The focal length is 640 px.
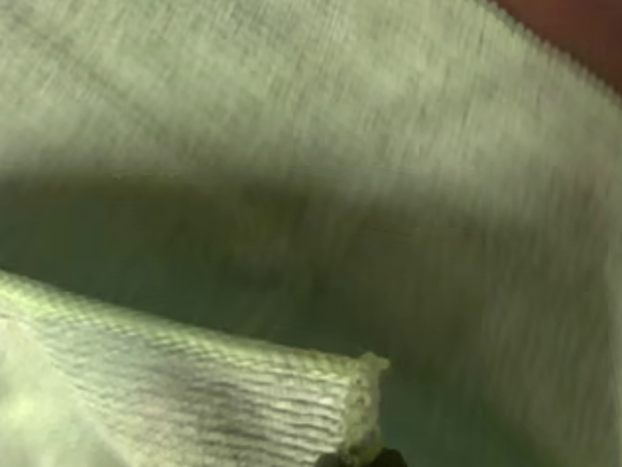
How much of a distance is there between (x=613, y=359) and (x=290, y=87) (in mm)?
112

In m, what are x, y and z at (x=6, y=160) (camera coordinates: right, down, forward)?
(-0.085, -0.020, 0.186)

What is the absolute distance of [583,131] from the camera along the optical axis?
0.516 feet

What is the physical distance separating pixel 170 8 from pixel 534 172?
10.3 centimetres

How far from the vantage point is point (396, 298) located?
17.0 cm

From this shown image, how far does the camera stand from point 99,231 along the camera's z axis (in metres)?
0.18

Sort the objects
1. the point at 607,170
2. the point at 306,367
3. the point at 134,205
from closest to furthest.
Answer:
the point at 306,367 → the point at 607,170 → the point at 134,205

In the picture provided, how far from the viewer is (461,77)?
0.527ft

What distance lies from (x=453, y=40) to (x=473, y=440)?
105 mm

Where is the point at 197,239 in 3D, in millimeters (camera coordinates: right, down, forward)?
(-30, 2, 177)

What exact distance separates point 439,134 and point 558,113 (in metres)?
0.03

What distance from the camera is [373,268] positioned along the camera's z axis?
17.0 centimetres

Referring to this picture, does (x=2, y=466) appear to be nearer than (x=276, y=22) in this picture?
No

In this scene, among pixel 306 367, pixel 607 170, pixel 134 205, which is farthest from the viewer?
pixel 134 205

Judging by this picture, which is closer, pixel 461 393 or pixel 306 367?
pixel 306 367

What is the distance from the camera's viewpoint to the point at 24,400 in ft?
0.62

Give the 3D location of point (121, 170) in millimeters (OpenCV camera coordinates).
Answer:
(-52, -17, 179)

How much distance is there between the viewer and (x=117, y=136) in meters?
0.18

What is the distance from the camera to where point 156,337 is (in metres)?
0.14

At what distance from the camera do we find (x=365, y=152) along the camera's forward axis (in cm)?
16.8

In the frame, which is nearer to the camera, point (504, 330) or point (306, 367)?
point (306, 367)

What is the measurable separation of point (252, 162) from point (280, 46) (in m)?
0.03

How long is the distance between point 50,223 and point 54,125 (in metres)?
0.03
